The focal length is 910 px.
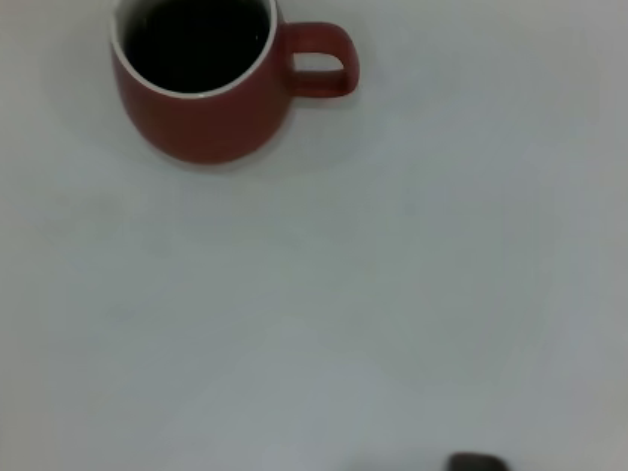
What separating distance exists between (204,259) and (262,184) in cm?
5.4

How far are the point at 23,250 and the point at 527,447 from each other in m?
0.29

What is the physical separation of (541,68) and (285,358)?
0.22 m

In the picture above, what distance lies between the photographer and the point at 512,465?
47.4 centimetres

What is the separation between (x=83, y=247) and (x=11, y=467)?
0.12 meters

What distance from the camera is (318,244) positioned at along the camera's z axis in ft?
1.65

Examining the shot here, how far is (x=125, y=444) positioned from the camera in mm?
469

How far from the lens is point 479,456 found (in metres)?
0.47

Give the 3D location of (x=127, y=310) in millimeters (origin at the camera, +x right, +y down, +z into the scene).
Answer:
(-101, 41, 490)

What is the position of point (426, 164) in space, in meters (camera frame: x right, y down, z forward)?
(0.063, -0.040, 0.519)

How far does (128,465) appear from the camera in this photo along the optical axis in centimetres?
46.6

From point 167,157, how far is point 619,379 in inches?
10.69

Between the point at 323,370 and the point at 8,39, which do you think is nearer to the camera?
the point at 323,370

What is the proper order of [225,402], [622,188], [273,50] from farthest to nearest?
[622,188]
[225,402]
[273,50]

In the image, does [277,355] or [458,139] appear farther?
[458,139]

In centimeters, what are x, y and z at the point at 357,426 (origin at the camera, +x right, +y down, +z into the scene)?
(2.3, 10.0, 47.6)

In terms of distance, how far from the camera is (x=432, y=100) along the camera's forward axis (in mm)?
531

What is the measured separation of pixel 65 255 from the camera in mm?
498

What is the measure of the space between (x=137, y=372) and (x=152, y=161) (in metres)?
0.12

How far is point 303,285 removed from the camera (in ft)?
1.63

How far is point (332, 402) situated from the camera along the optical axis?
47.9 centimetres

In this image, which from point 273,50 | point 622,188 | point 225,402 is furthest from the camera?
point 622,188

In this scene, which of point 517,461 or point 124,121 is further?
point 124,121
